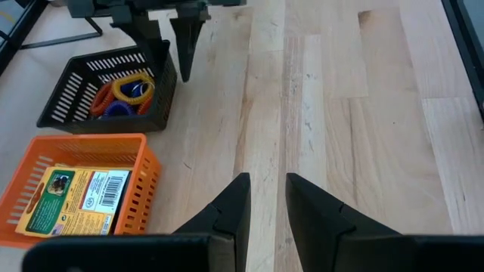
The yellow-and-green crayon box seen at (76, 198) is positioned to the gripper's left.
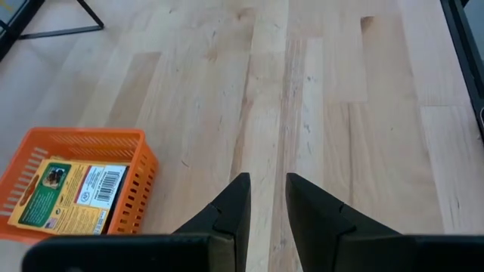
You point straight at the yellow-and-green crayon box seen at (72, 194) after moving 17.8 cm to the left and 7.7 cm down.
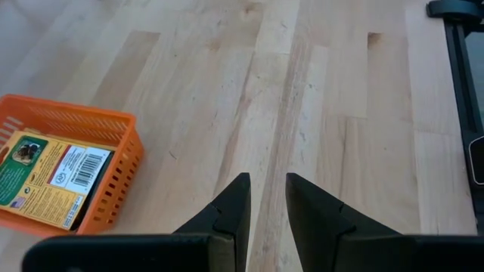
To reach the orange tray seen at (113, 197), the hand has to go left.
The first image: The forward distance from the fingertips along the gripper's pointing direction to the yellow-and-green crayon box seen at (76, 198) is 10.9 cm.
